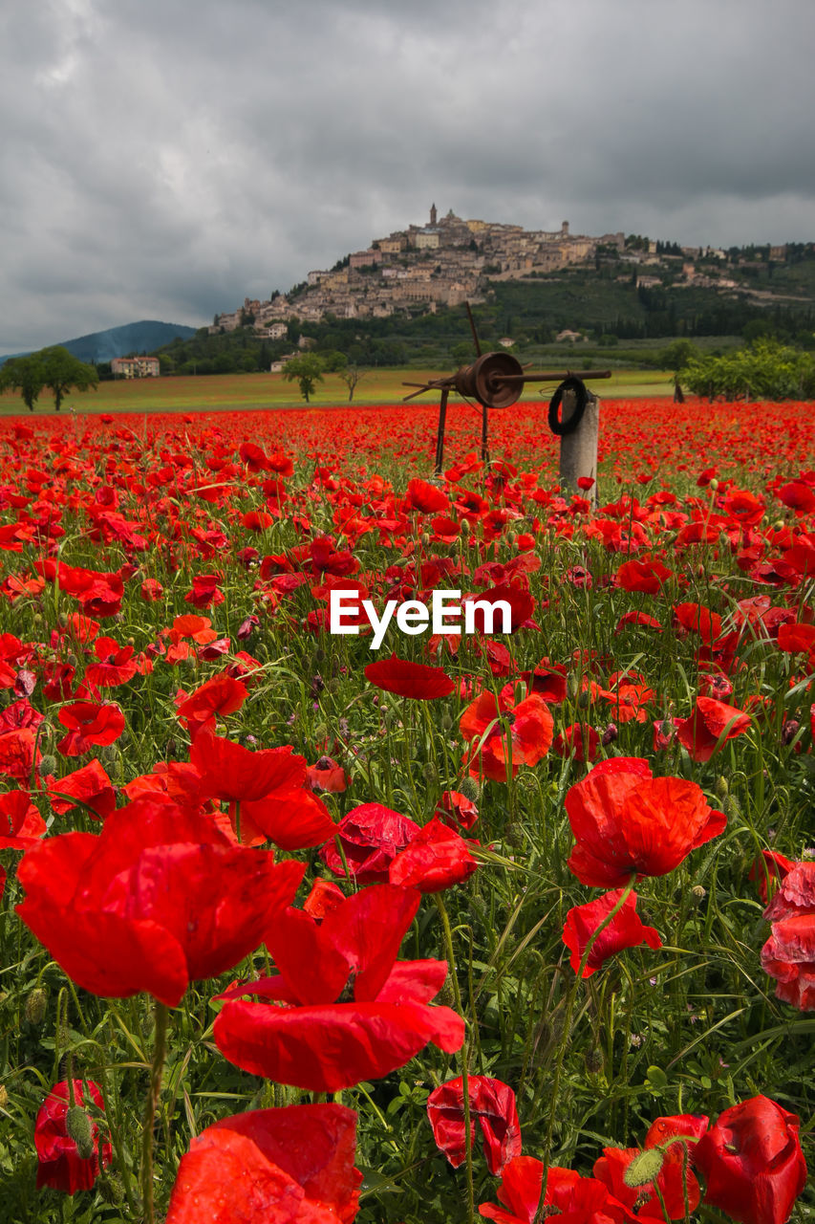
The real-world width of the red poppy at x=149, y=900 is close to 0.086 m.
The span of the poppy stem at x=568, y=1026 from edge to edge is 0.003 m.
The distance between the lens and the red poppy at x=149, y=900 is 0.315 m.
